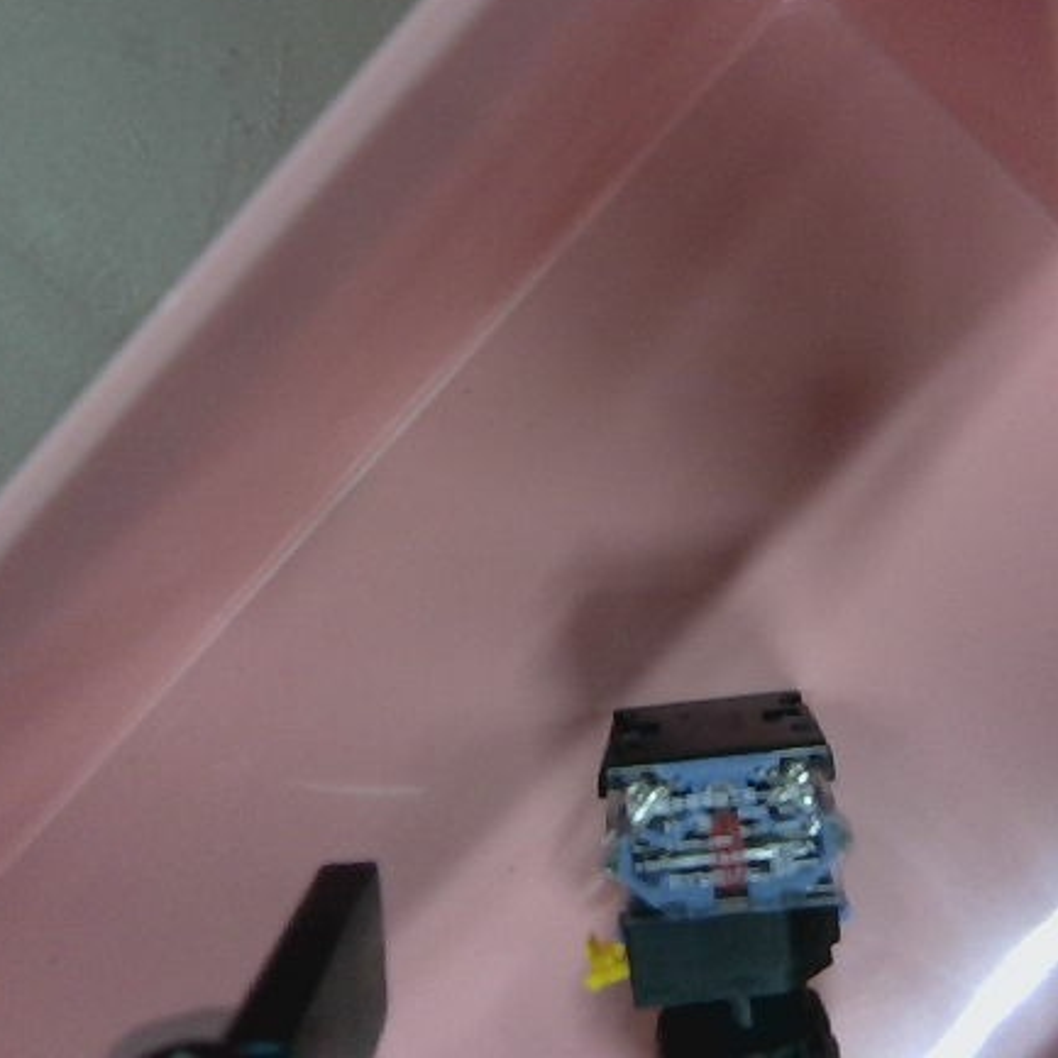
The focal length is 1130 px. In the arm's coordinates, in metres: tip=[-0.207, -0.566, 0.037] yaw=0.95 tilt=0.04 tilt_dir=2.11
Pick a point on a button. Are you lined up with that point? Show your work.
Button: at (722, 851)
Where the gripper would land: (716, 869)
Gap right in the picture: about 0.002 m
Gap up in the picture: about 0.003 m
Picture right, in the arm's axes = (cos(yaw), sin(yaw)) = (cos(0.95), sin(0.95)) = (0.582, 0.813)
Picture up, in the arm's axes = (-sin(yaw), cos(yaw)) = (-0.813, 0.582)
Move = gap right * picture right + gap up * picture up = 0.002 * (0.582, 0.813) + 0.003 * (-0.813, 0.582) = (-0.001, 0.003) m
Target = tip + move = (-0.207, -0.566) + (-0.001, 0.003) = (-0.208, -0.563) m
Distance to move = sqrt((-0.001)^2 + 0.003^2) = 0.003 m
Lined up (within 0.02 m)? 0.003 < 0.02, so yes
